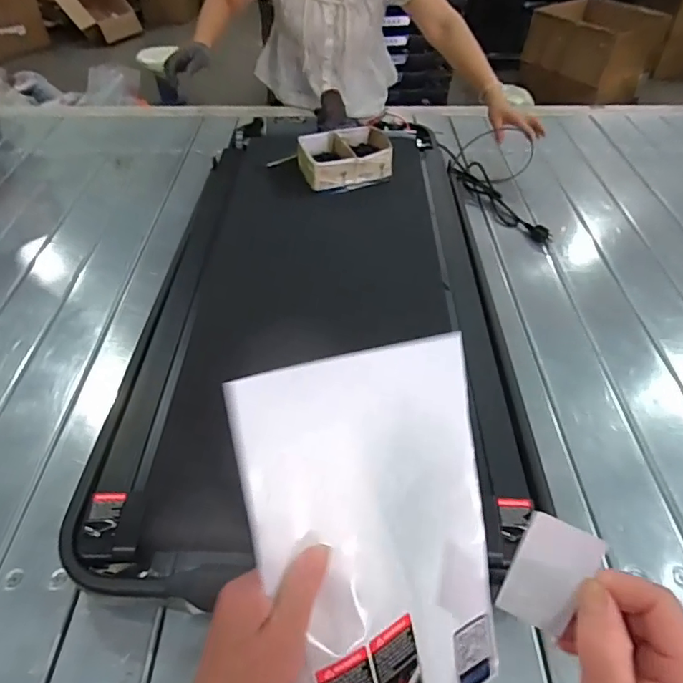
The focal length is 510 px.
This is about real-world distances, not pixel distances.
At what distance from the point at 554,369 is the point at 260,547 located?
32.64 inches

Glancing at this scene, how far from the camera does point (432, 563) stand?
0.36 metres

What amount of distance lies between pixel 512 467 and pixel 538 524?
37.1cm

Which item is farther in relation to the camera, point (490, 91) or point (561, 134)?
point (561, 134)

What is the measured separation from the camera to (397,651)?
0.33 metres

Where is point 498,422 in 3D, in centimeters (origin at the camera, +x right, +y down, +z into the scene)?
(20.2, 10.4, 65.3)

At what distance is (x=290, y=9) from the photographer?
4.341 ft

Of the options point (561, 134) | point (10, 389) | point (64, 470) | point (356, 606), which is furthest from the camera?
point (561, 134)

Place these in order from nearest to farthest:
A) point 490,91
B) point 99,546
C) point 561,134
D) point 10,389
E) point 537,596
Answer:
point 537,596
point 99,546
point 10,389
point 490,91
point 561,134

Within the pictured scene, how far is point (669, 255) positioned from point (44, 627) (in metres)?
1.31

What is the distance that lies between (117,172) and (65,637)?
1.11m

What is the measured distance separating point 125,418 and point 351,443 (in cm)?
44.3

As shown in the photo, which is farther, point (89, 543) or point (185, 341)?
point (185, 341)

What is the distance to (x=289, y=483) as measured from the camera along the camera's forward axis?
0.974 feet

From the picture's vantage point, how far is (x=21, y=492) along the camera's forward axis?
0.66 metres

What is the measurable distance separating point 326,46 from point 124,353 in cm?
100.6

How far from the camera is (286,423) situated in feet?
0.97

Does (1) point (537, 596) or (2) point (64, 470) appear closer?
(1) point (537, 596)

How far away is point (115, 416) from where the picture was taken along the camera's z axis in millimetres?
663

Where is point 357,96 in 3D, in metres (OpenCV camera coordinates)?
(0.046, -0.707, 1.465)

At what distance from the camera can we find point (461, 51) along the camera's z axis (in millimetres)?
1233

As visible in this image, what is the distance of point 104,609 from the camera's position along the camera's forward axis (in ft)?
1.81

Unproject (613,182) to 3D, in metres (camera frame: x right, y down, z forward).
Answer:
(0.683, -0.398, 1.276)
